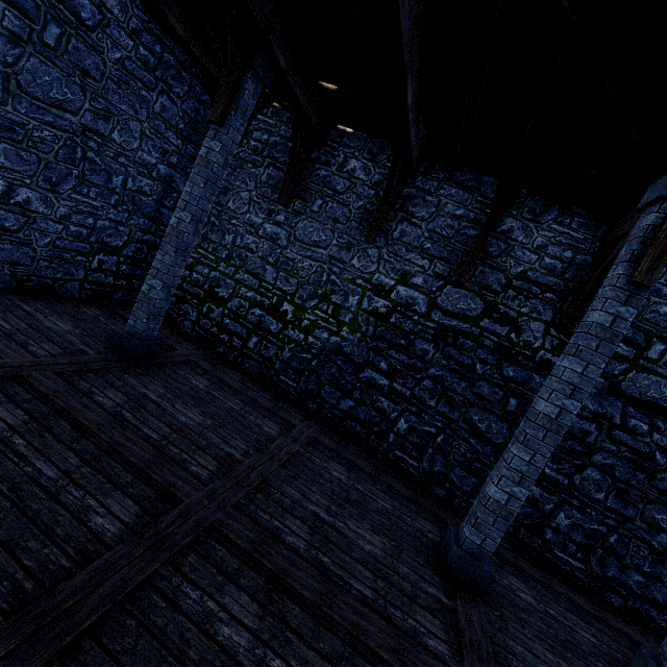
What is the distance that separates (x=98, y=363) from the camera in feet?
16.7

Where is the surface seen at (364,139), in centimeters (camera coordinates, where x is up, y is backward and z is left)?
(427, -732, -67)

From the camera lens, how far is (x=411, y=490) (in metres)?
5.95

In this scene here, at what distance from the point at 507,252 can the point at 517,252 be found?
0.18 m

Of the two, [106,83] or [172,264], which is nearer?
[172,264]

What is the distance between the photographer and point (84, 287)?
24.2ft

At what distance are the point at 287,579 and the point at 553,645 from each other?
136 inches

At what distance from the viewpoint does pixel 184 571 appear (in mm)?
2727

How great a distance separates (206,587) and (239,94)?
6368 mm

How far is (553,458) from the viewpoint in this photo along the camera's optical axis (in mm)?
5863

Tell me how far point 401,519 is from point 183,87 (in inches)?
372

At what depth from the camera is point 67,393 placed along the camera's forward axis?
4.09 metres

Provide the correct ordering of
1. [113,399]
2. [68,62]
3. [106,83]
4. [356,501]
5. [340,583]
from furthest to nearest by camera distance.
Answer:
[106,83]
[68,62]
[356,501]
[113,399]
[340,583]

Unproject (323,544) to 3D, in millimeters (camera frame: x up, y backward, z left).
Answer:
(-2367, -3740, 111)

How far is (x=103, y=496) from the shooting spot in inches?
119

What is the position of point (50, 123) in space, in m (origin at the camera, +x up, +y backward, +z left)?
(3.50, -5.55, 4.71)

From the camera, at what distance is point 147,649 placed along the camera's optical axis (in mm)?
2139

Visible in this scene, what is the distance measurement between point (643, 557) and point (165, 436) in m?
7.54

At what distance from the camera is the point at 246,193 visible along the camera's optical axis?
809 centimetres

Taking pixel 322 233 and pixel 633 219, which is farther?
pixel 322 233

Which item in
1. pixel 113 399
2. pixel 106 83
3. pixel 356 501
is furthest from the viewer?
pixel 106 83

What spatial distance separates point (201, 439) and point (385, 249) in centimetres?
507

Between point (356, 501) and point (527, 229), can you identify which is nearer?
point (356, 501)
